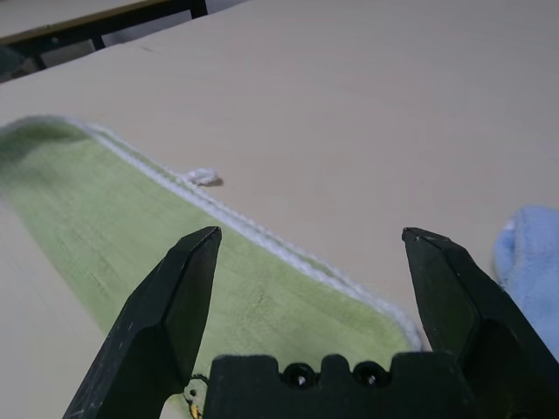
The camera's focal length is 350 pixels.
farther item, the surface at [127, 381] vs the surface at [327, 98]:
the surface at [327, 98]
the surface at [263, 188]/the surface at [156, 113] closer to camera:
the surface at [263, 188]
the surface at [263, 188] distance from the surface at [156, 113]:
22.2 centimeters
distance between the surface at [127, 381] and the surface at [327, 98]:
43.2 centimeters
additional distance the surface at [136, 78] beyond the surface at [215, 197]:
24.3 centimeters
